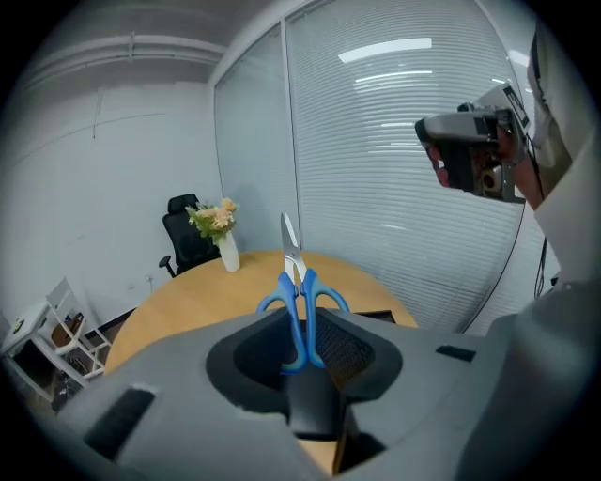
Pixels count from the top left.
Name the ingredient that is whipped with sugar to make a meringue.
Egg whites

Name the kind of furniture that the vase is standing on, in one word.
Table

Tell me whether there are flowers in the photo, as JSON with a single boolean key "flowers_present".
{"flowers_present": true}

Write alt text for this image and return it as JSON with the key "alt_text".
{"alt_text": "Fisheye view from a gripper holding blue-handled scissors above a round wooden table, with a vase of flowers, chairs and closed white blinds behind."}

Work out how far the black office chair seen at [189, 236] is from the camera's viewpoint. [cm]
Depth: 129.3 cm.

